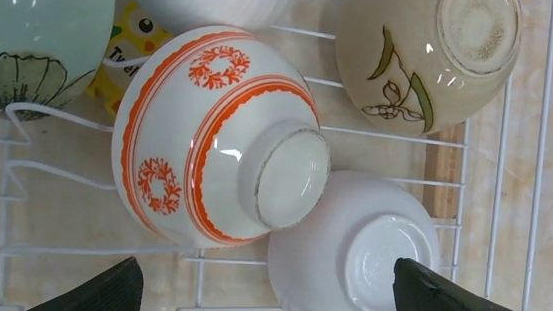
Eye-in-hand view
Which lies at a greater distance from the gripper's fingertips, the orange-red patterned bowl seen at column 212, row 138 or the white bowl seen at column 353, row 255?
The white bowl.
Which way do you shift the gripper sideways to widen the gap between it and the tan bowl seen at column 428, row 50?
Left.
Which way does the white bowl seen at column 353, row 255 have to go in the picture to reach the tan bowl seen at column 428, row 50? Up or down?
Up.
